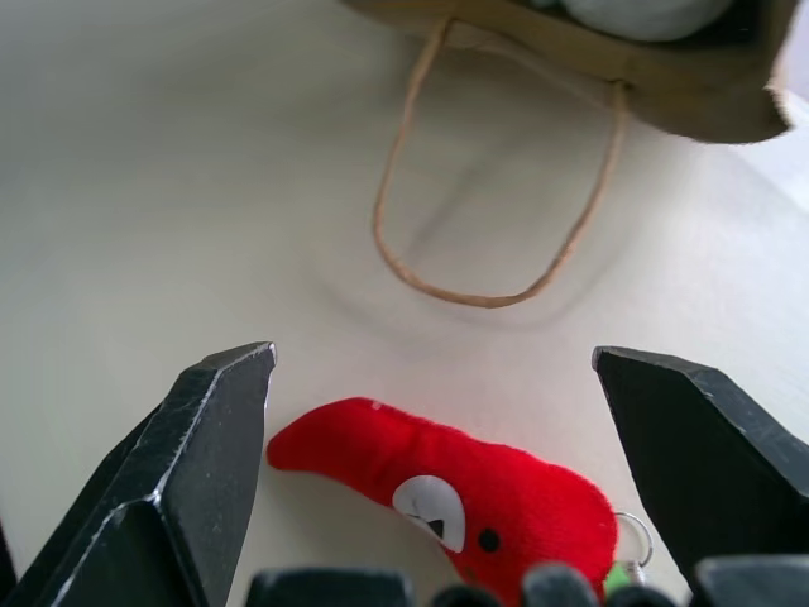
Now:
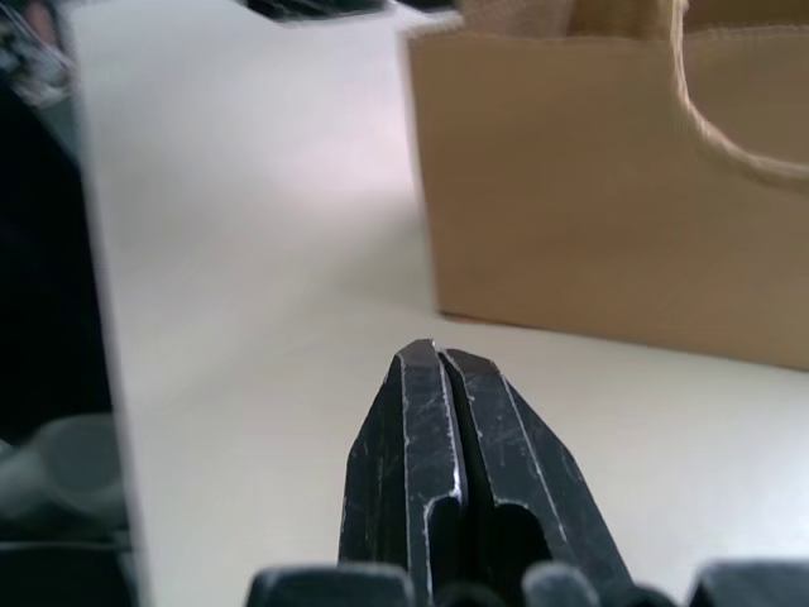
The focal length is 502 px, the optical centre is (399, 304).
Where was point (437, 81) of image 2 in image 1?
out of view
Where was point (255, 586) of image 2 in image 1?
on the gripper
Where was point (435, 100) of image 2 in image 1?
out of view
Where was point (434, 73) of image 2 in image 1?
out of view
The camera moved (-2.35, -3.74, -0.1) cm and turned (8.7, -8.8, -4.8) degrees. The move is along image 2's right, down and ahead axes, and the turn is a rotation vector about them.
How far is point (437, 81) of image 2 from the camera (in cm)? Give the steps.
Same point in image 1: out of view, so can't triangulate
Estimated depth ≈ 14.4 cm
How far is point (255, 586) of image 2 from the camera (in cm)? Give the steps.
Same point in image 1: it moves with the camera, so can't triangulate
Estimated depth ≈ 4.5 cm
